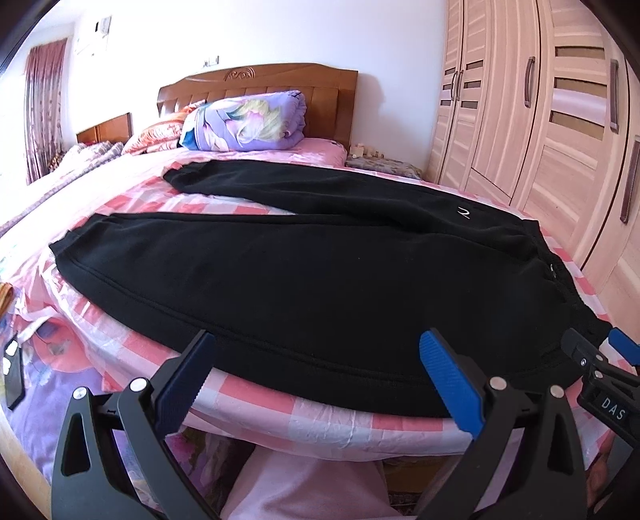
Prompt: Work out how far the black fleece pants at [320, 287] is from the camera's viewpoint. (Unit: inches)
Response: 9.5 in.

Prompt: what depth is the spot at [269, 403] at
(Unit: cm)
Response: 15.5 cm.

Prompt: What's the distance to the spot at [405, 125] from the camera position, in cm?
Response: 155.1 cm.

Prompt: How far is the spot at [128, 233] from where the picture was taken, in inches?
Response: 11.7 in.

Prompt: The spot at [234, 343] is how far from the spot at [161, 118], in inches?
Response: 74.8 in.

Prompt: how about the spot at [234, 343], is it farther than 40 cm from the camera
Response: Nope.

